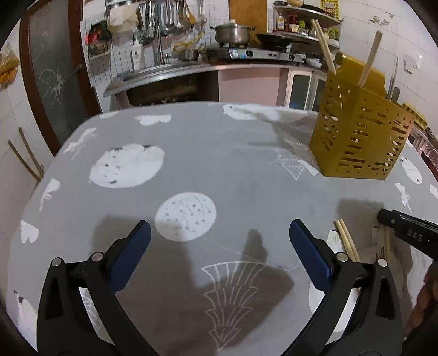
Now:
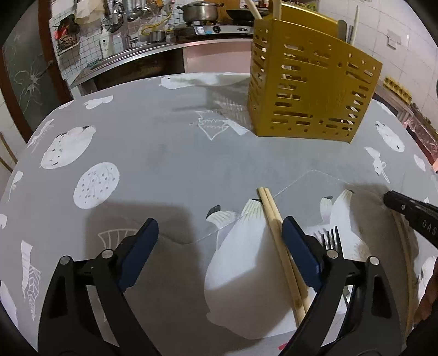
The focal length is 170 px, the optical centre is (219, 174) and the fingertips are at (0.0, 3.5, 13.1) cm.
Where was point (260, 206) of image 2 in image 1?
[337, 235]
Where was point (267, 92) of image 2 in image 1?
[340, 143]
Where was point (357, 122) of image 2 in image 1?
[392, 164]
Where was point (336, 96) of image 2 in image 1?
[383, 146]
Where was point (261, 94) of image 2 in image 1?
[334, 144]
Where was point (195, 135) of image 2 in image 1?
[281, 174]
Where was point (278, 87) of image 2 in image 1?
[349, 140]
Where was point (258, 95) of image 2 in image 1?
[330, 144]
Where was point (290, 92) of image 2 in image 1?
[356, 144]
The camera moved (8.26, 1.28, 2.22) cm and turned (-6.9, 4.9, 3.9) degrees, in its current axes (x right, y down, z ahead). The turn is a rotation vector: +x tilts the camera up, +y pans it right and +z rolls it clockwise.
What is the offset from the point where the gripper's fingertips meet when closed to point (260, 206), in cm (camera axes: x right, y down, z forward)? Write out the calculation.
Match in image 1: (337, 235)
Lens distortion: too large to triangulate
Depth ≈ 13.1 cm
Right of the camera = (x - centre x) · depth / focal length = (260 - 219) · 13.1 / 170 = 3.2 cm
Down from the camera = (y - centre y) · depth / focal length = (206 - 174) · 13.1 / 170 = 2.5 cm
From the fingertips = (right, down, depth) - fingertips = (3.2, 2.5, 13.1) - (0.0, 3.5, 13.1) = (3.2, -1.0, 0.0) cm
If I closed now, would that point be between the fingertips? maybe
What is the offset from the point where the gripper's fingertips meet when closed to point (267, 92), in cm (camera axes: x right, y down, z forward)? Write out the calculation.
Match in image 1: (340, 143)
Lens distortion: too large to triangulate
Depth ≈ 14.6 cm
Right of the camera ≈ 4.7 cm
Down from the camera ≈ -8.0 cm
From the fingertips = (right, down, depth) - fingertips = (4.7, -8.0, 14.6) - (0.0, 3.5, 13.1) = (4.7, -11.5, 1.5) cm
If I closed now, would that point be between the fingertips? no
